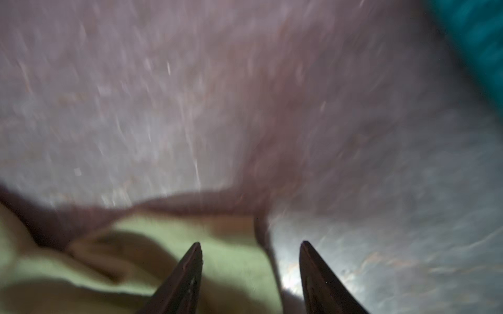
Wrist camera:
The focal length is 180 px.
Swinging the camera right or left would put the teal basket located at (454, 12) farther from the centre of view. Which is it?
left

Is the cloth located at (112, 267) farther from the right or left edge of the photo?
right

